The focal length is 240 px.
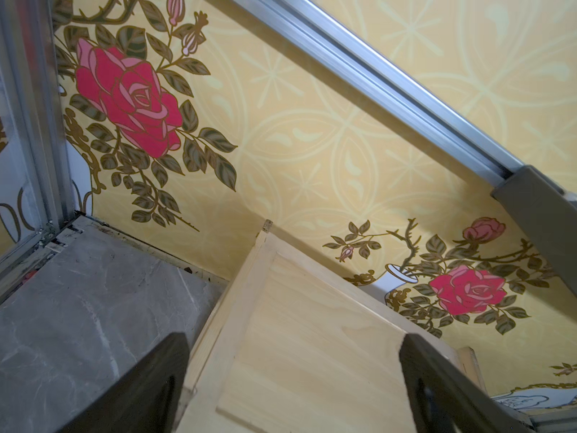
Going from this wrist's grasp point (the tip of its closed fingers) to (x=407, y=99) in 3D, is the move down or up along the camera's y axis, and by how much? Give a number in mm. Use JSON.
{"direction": "up", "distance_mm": 147}

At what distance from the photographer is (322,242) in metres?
0.385

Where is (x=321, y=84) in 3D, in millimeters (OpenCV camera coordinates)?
(34, -127, 244)

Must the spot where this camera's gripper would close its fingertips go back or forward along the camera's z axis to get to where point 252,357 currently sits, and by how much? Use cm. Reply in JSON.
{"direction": "forward", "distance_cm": 10.2}

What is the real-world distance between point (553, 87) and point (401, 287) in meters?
0.309

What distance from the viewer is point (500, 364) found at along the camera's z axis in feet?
1.735

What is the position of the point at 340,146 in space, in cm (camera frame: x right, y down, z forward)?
(6.2, -7.8, 28.3)

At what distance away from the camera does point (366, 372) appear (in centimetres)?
24.3

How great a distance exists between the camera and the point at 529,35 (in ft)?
0.654

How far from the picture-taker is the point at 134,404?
0.221 ft

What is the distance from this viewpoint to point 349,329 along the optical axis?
0.863ft

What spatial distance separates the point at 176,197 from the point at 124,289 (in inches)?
6.10

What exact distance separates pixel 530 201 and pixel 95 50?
45.5cm

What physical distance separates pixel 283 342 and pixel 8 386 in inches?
12.37

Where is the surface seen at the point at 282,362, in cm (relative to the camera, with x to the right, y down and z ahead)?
(-0.5, 11.6, 20.9)

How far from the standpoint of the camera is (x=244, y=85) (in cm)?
25.5

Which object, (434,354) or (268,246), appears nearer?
(434,354)

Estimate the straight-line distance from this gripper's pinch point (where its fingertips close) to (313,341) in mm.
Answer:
154

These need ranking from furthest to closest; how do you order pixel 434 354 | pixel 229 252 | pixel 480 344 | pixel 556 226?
pixel 480 344 > pixel 229 252 > pixel 556 226 > pixel 434 354

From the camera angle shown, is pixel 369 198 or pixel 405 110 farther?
pixel 369 198

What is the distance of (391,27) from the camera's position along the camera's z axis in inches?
8.23

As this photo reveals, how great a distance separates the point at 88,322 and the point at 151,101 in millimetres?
288

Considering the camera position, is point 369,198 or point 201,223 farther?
point 201,223

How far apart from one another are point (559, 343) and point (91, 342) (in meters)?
0.782

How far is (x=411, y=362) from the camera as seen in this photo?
0.290 ft

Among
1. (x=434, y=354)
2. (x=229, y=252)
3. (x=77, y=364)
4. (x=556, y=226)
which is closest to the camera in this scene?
(x=434, y=354)

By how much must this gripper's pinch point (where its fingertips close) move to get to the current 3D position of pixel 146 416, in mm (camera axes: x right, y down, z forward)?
(-45, 11, -19)
